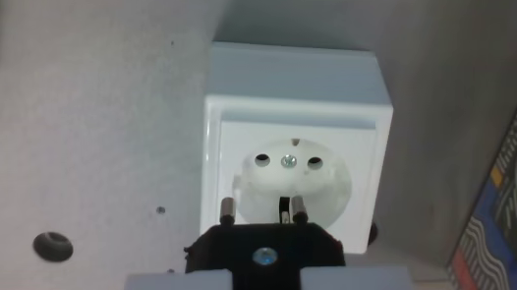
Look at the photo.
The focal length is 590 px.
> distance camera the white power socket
About 19.0 cm
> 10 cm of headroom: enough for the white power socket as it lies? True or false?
True
